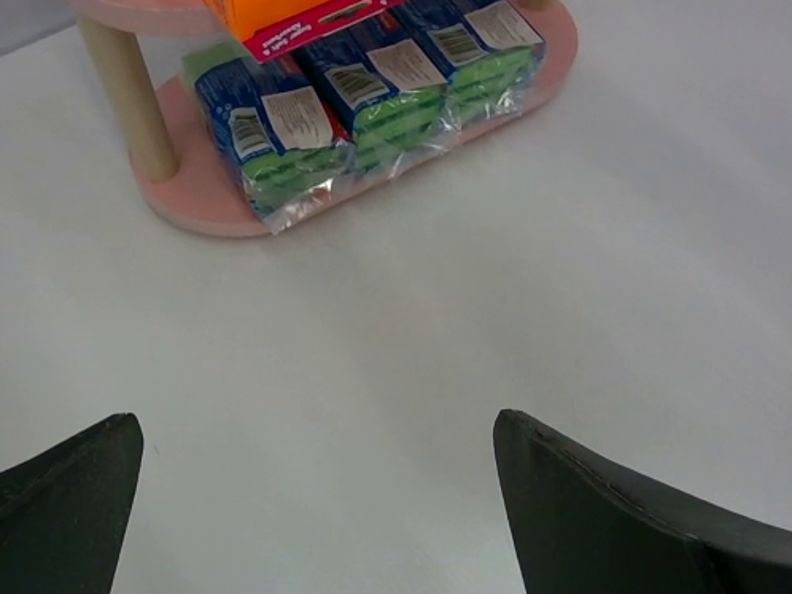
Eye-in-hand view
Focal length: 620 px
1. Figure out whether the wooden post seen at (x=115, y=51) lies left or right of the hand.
Left
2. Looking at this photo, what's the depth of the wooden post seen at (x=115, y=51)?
34.9 cm
